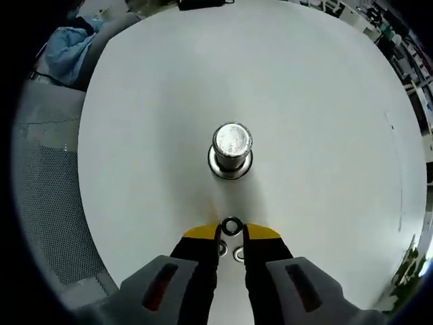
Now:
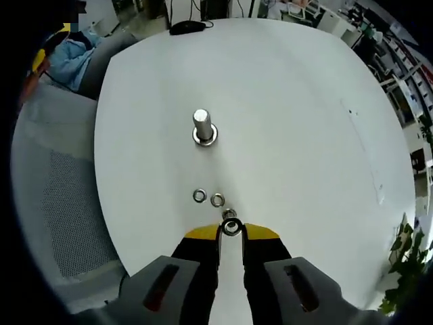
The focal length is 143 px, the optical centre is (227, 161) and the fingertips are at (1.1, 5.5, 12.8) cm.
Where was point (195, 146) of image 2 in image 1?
[212, 174]
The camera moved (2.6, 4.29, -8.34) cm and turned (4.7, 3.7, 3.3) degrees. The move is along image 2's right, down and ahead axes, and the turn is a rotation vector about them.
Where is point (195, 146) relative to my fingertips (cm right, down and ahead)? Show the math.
In image 1: (212, 174)
Lens distortion: small
Corrected for the turn = (212, 174) rotated by (-4.7, -3.7, -3.3) degrees = (203, 187)
Shift in y = 187 - 146 = 41 px
Pixels from centre = 187 - 161 = 26 px
Depth = (focal length * move down - pixels from centre * move ahead) / shift = (143 * 4.29 - 26 * (-8.34)) / 41 = (613.47 - (-216.84)) / 41 = 830.31 / 41 = 20.3 cm
Right of the camera = (x - centre x) * depth / focal length = (195 - 227) * 20.3 / 143 = -4.5 cm
Down from the camera = (y - centre y) * depth / focal length = (146 - 161) * 20.3 / 143 = -2.1 cm
From the fingertips = (right, down, depth) - fingertips = (-4.5, -2.1, 20.3) - (1.1, 5.5, 12.8) = (-5.6, -7.6, 7.5) cm
Between the fingers? no
